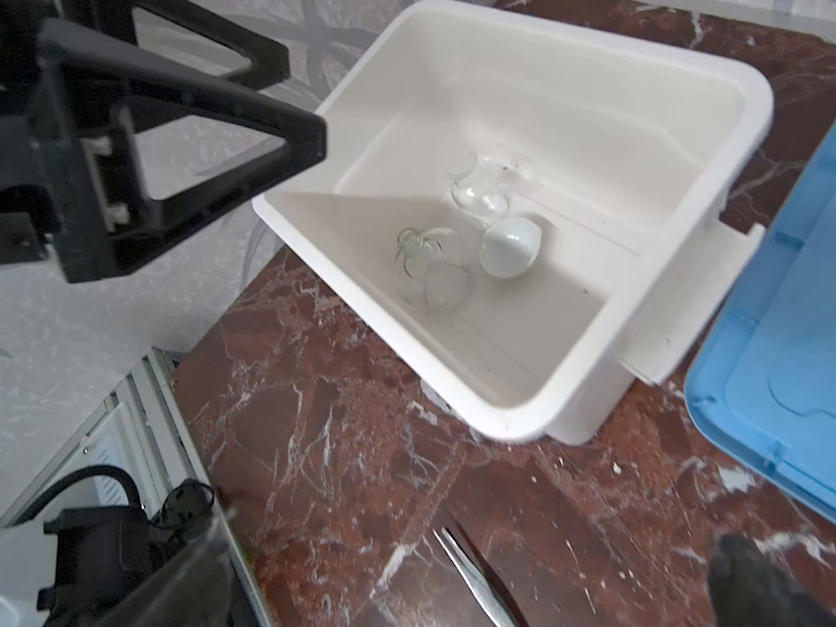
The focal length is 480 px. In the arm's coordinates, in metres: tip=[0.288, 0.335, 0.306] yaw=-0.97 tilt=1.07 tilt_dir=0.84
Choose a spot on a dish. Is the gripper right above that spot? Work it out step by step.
Dish: at (509, 250)
Going straight down, the gripper lands at: (636, 583)
Offset right in the image ≈ -0.069 m
Offset up in the image ≈ 0.270 m
Image right, in the arm's axes = (cos(yaw), sin(yaw)) = (cos(-0.97), sin(-0.97)) = (0.565, -0.825)
Image up, in the arm's axes = (-sin(yaw), cos(yaw)) = (0.825, 0.565)
Move = offset right × image right + offset up × image up = -0.069 × (0.565, -0.825) + 0.270 × (0.825, 0.565) = (0.184, 0.209) m
Goal = tip + move = (0.288, 0.335) + (0.184, 0.209) = (0.472, 0.544) m
Length of the move = √(0.184² + 0.209²) = 0.278 m
Lined up (within 0.02 m)? 0.278 ≥ 0.02, so no
